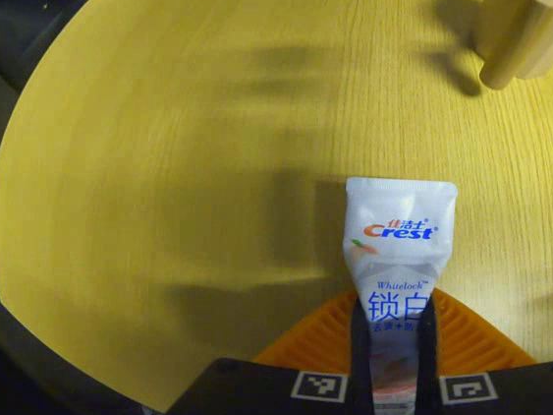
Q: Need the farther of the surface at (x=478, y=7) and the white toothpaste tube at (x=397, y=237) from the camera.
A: the surface at (x=478, y=7)
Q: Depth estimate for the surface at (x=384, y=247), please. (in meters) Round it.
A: 0.13 m
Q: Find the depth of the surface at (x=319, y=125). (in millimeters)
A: 181 mm
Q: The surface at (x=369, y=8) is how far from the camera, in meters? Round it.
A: 0.20 m
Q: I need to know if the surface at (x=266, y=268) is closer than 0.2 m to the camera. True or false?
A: true
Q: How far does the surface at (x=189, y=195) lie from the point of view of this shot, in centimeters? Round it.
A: 19 cm
